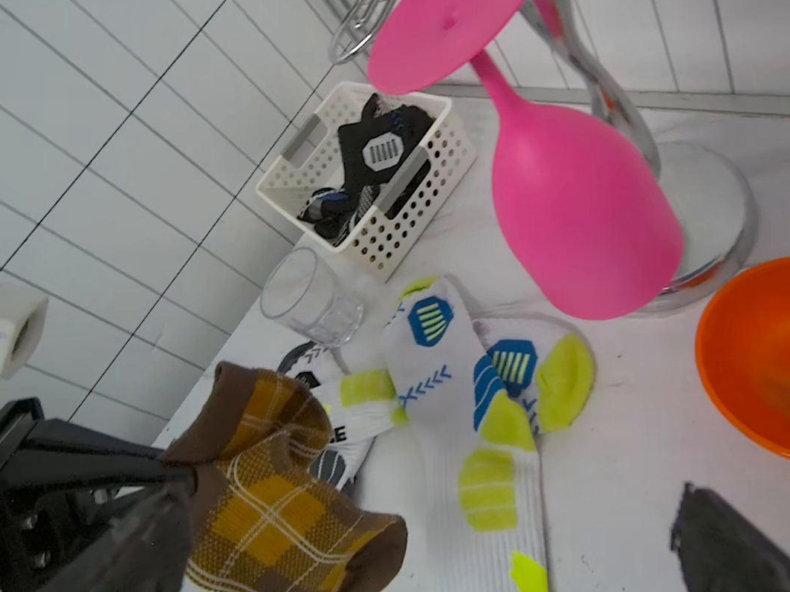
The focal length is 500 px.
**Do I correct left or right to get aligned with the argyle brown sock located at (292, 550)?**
Left, no doubt.

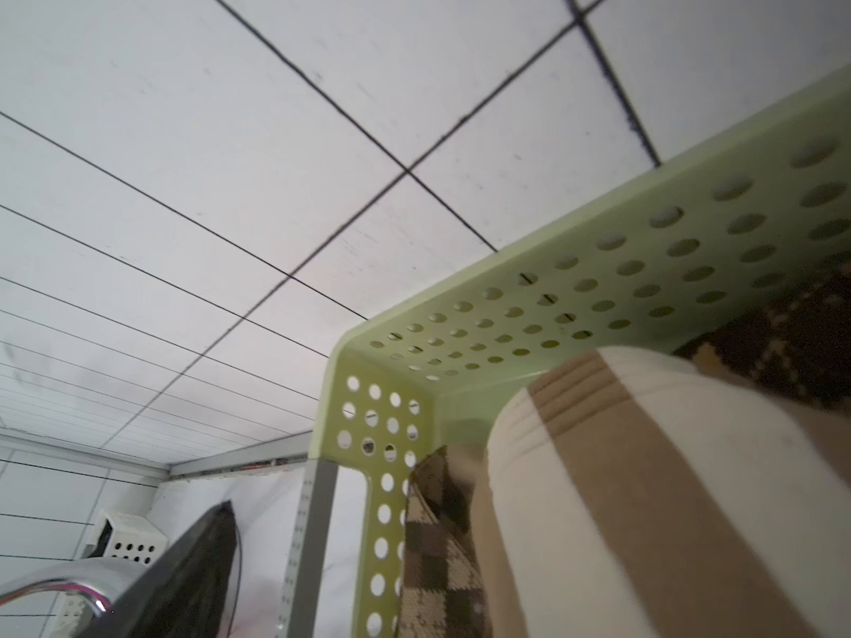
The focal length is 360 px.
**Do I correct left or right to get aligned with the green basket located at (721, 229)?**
Right, no doubt.

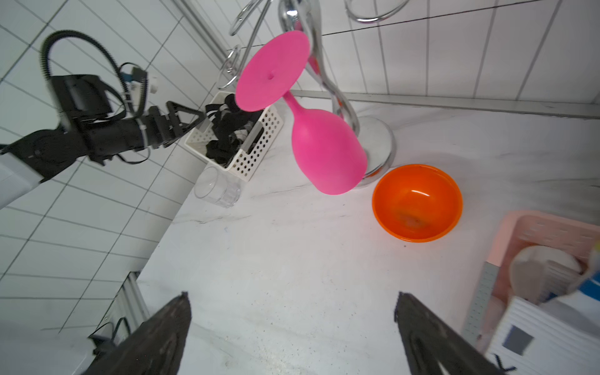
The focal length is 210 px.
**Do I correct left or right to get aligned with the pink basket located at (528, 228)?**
Right, no doubt.

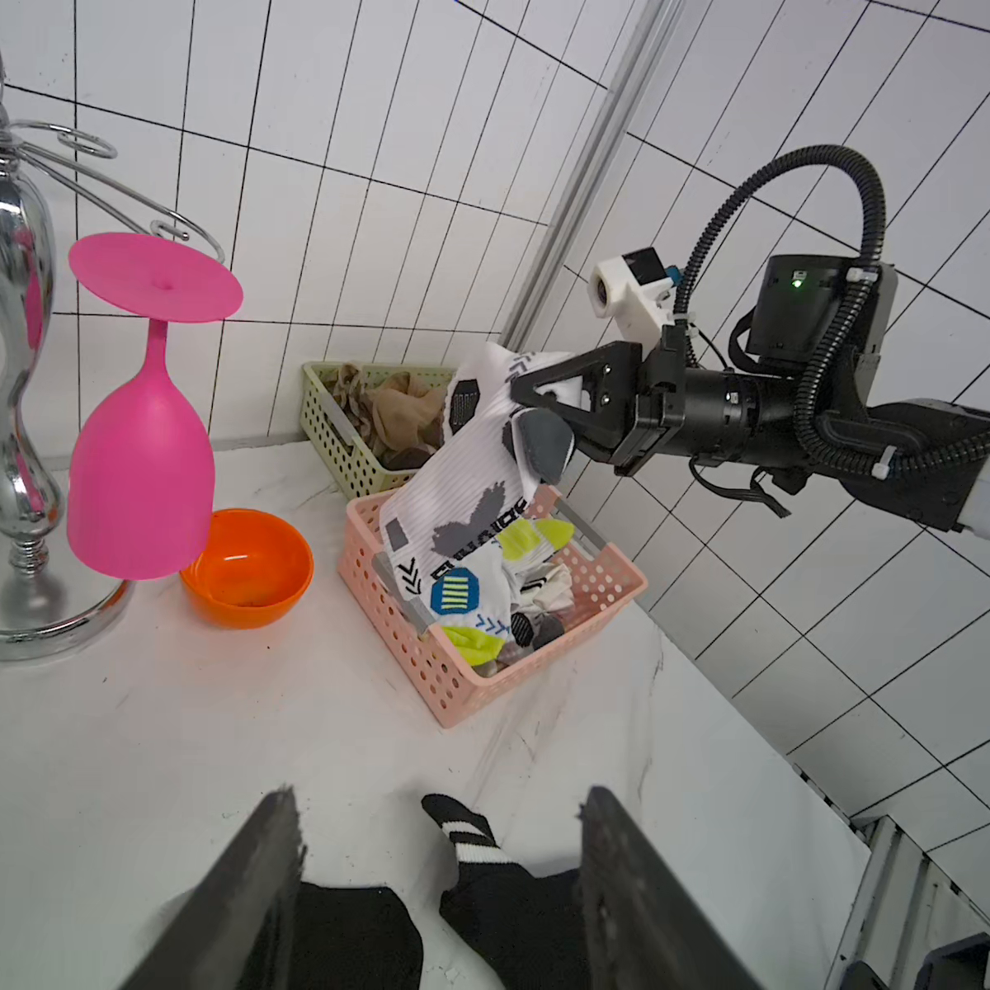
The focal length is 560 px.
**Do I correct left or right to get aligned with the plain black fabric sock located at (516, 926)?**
Right, no doubt.

